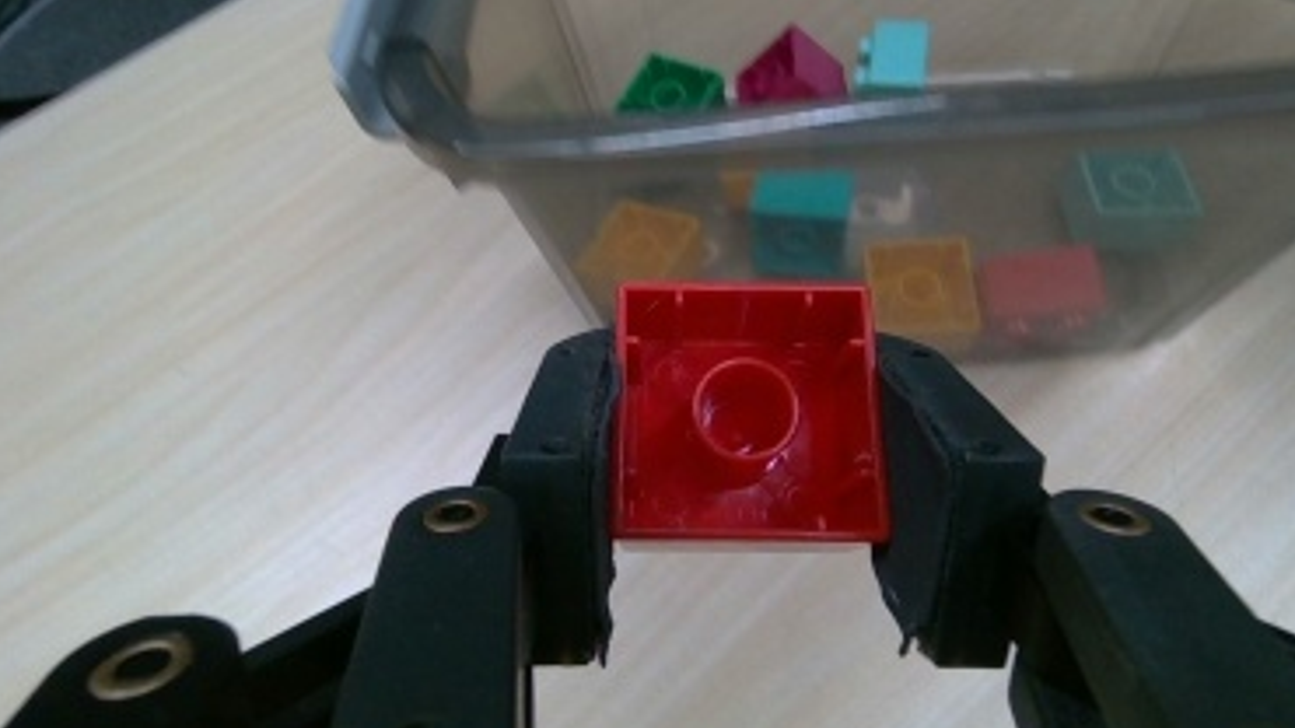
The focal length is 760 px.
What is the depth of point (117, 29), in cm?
142.6
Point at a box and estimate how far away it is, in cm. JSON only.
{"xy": [505, 85], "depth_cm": 20.5}
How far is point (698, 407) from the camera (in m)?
0.09
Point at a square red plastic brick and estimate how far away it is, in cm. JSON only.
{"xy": [747, 411], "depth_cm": 9.9}
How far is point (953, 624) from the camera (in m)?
0.08
